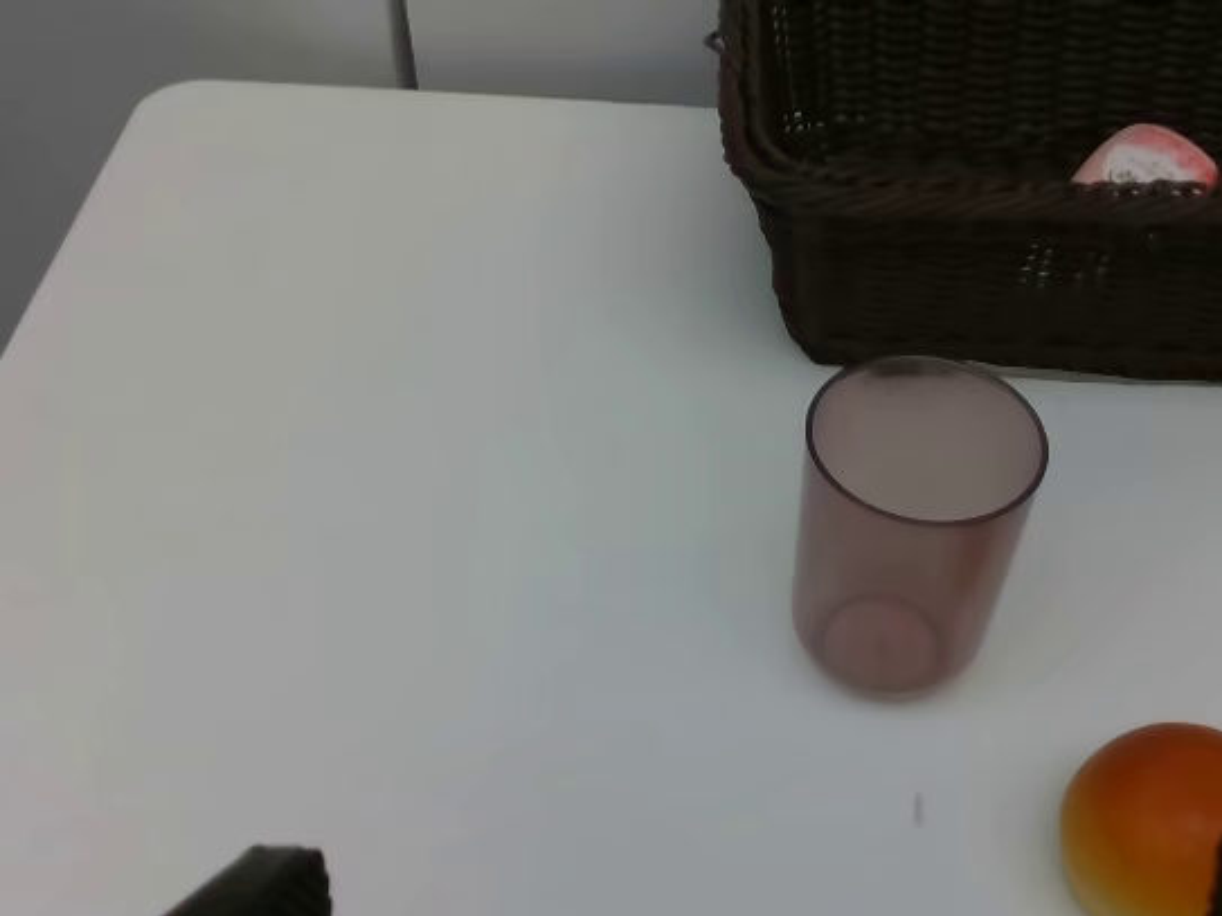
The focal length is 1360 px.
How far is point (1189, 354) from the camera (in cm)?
54.2
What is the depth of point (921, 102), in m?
0.64
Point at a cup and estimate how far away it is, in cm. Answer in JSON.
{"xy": [917, 530], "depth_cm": 38.0}
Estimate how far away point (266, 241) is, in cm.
60.2
